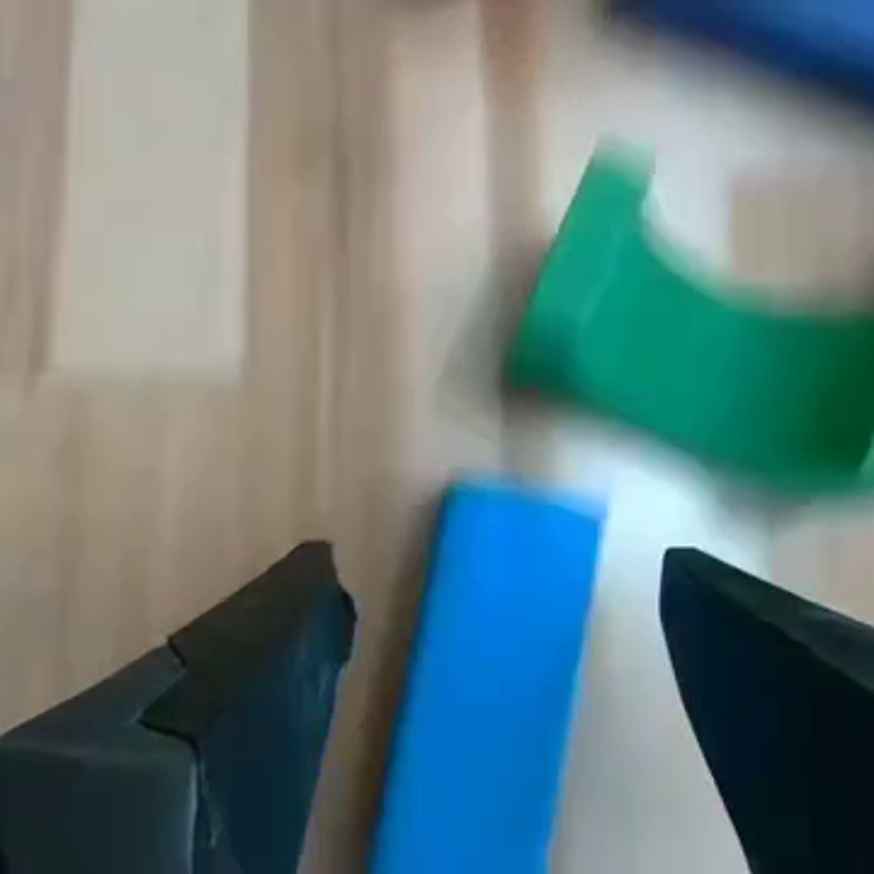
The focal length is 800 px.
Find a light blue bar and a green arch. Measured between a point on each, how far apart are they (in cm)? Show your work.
Light blue bar: at (491, 668), depth: about 11.8 cm
Green arch: at (729, 365), depth: about 12.6 cm
Offset in the image plane: about 6.0 cm
Depth offset = 12.6 - 11.8 = 0.8 cm
Straight-line distance = sqrt(offset in the image plane^2 + depth offset^2) = sqrt(6.0^2 + 0.8^2) = 6.1 cm
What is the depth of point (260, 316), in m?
0.135
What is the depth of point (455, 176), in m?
0.142
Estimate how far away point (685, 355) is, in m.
0.128
